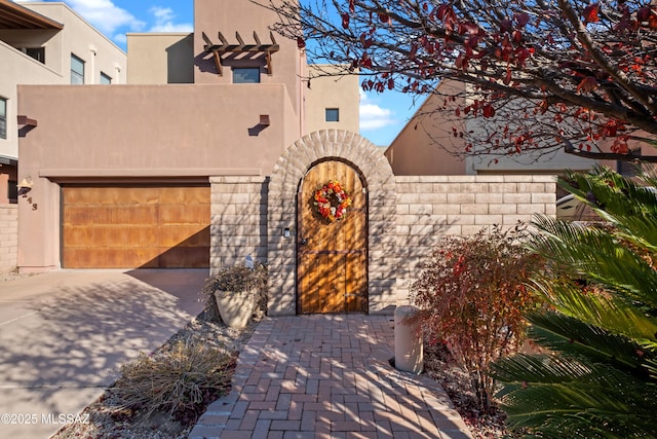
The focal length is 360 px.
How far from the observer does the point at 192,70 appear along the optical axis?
15430mm

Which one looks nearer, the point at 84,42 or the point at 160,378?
the point at 160,378

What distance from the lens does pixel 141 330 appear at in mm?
5445

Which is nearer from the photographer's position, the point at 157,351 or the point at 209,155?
the point at 157,351

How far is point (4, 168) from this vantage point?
12062 millimetres

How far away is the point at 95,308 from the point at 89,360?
2.58 metres

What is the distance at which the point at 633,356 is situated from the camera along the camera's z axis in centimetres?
178

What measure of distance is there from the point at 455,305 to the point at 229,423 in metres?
2.25

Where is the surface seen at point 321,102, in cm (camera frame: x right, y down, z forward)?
(-42, -738, 2241)

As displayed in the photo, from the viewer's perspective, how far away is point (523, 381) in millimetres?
2055

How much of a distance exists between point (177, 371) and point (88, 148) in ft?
30.6

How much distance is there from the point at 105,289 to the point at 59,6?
16.8m

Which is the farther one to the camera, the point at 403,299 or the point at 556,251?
the point at 403,299

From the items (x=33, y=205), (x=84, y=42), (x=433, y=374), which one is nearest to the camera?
(x=433, y=374)

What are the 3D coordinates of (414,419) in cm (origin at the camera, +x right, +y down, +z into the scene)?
(76, 176, 313)

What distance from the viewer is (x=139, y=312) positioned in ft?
20.9

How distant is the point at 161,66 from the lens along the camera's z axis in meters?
15.3

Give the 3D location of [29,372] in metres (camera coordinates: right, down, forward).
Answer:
(-3.39, 1.73, 4.03)

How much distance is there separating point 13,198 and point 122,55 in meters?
13.5

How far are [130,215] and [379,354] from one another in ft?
29.5

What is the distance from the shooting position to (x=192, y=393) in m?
3.30

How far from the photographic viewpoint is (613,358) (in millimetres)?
1846

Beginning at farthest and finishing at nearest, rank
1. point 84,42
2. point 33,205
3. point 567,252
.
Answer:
1. point 84,42
2. point 33,205
3. point 567,252
